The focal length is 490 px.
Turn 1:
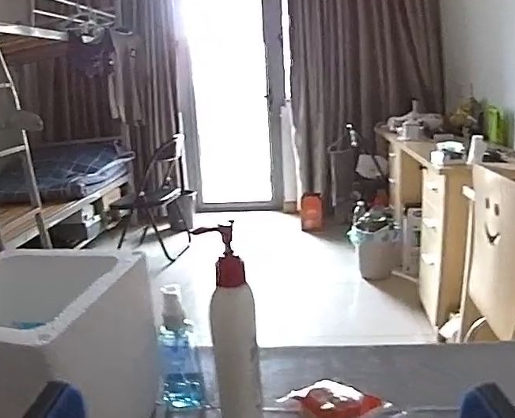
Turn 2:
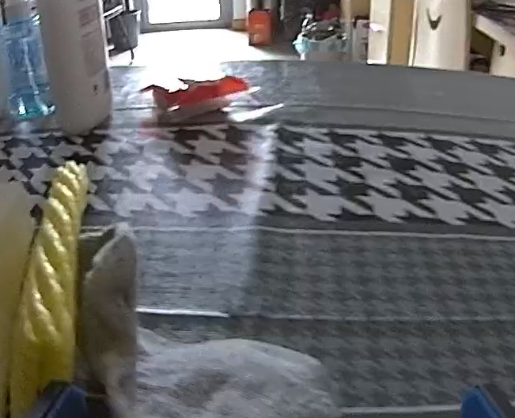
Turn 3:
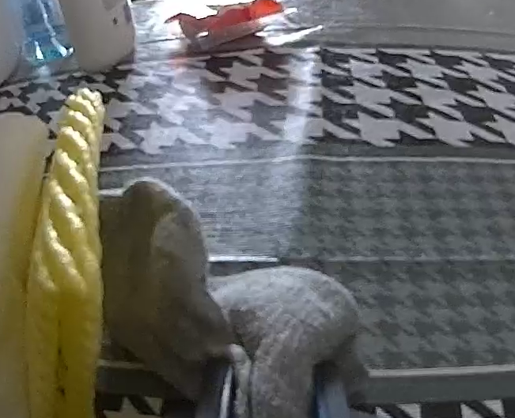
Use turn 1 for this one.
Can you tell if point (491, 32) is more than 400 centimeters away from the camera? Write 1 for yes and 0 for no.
0
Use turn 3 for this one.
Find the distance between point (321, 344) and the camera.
About 11 centimeters
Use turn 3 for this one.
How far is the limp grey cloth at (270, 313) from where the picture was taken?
About 12 centimeters
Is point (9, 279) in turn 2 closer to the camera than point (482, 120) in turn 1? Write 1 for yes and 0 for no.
1
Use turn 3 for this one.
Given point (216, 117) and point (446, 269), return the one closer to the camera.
Point (446, 269)
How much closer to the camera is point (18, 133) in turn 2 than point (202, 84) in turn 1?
355 centimeters
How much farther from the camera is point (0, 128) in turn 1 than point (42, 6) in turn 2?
167 centimeters
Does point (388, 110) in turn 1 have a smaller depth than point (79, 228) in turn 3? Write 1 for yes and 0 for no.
0
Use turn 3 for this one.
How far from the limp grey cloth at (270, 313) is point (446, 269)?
About 7 centimeters
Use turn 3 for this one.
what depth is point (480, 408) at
About 12 centimeters
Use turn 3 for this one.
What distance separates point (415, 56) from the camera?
About 28 centimeters
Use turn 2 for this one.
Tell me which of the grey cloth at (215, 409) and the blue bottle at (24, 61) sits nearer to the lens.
The grey cloth
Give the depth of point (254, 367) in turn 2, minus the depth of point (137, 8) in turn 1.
-347 centimeters
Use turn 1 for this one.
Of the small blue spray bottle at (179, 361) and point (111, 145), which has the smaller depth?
The small blue spray bottle at (179, 361)
